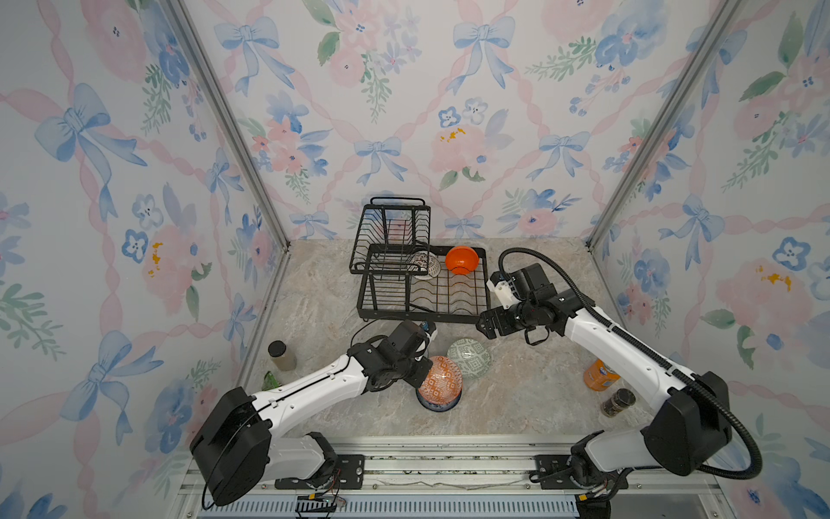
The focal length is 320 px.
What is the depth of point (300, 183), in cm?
107.0
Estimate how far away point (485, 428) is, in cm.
81.8
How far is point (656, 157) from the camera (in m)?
0.95
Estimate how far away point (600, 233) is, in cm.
119.6
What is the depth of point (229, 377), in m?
0.93
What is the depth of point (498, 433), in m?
0.81
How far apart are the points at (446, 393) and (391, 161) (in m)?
0.71
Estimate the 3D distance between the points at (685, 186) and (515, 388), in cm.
69.0
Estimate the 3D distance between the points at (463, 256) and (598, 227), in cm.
53.6
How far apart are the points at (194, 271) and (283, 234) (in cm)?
47.4
